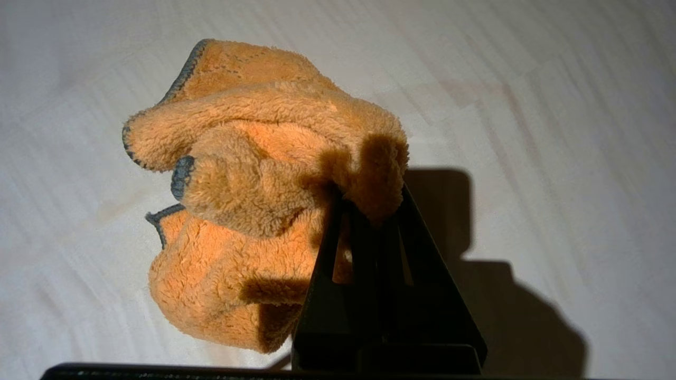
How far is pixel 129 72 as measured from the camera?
212 mm

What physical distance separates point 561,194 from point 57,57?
1.055 ft

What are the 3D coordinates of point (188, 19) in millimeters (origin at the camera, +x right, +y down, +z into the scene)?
(-95, -110, 213)

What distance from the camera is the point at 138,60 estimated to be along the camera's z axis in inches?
8.36

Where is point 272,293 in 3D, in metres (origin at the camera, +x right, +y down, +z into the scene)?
(-0.024, 0.035, 0.120)

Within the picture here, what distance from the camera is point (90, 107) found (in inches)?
8.30

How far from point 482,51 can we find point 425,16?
42 mm

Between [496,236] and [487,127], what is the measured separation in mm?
65

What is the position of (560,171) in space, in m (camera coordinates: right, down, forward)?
(0.131, -0.014, 0.204)

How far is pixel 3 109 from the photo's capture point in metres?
0.212

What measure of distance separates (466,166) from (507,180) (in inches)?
1.00

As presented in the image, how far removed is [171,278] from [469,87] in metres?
0.189

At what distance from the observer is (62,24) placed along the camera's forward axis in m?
0.215

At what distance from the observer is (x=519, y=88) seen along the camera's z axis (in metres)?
0.207

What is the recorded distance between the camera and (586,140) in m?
0.205

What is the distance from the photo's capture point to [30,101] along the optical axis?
21.2cm

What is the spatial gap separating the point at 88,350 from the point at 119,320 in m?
0.025

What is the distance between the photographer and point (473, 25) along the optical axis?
210mm
